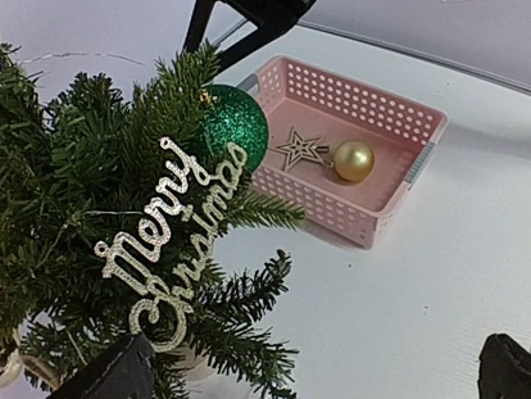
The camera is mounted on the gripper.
If the green glitter ball located at (x=235, y=119) were pushed straight away from the matte gold ball located at (x=354, y=161), which way would it move from the camera's view, right or left? Answer: Left
If this photo were turned upside down, would the matte gold ball located at (x=354, y=161) show up to the left or right of the green glitter ball located at (x=235, y=119)? Answer: Left
